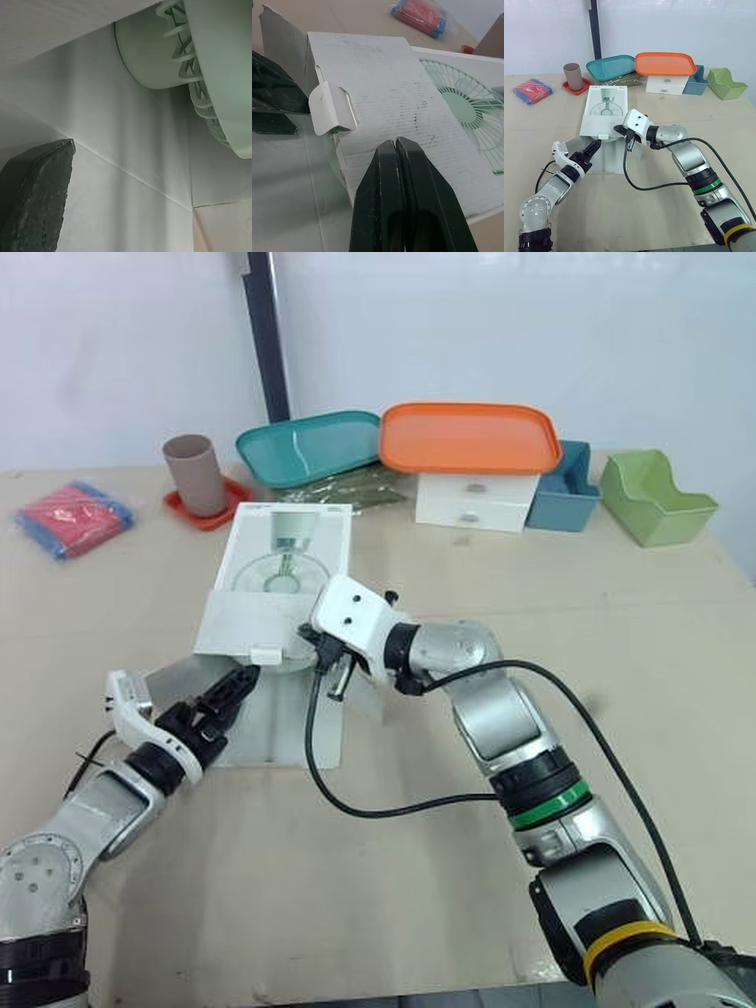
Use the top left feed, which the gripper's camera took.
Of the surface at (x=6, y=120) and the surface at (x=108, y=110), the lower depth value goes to the surface at (x=6, y=120).
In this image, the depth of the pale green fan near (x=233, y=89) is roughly 3.9 in.
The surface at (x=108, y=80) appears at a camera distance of 5.9 in.
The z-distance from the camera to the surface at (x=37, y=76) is 4.3 in.
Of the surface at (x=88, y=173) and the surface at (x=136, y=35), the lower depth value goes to the surface at (x=88, y=173).
